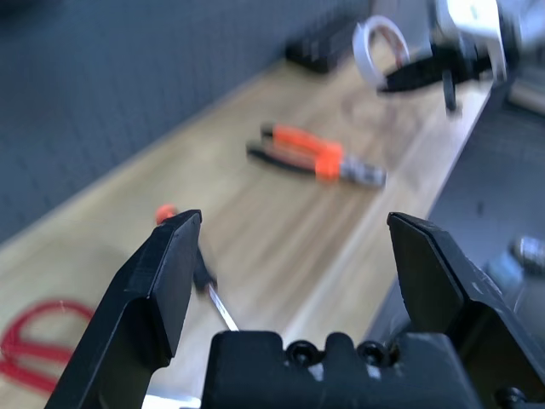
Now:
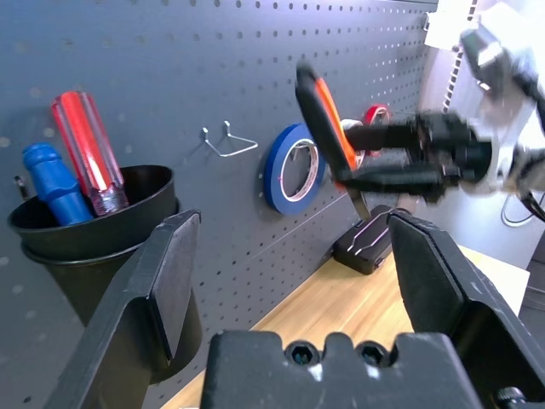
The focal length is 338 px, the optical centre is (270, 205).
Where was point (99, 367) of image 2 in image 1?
on the gripper
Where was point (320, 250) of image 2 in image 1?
[268, 44]
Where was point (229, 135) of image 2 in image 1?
out of view
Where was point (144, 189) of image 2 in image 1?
out of view
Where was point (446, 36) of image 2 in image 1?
out of view
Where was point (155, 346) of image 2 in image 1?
on the gripper
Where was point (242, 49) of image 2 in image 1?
out of view
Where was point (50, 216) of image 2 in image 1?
out of view
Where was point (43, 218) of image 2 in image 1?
out of view
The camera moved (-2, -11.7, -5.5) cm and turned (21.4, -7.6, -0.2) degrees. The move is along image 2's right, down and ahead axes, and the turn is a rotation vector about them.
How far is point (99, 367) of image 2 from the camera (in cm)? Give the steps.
In image 1: it moves with the camera, so can't triangulate
Depth by eye ≈ 6.4 cm
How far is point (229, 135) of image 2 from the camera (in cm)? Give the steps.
In image 1: out of view, so can't triangulate
Depth by eye ≈ 32.5 cm
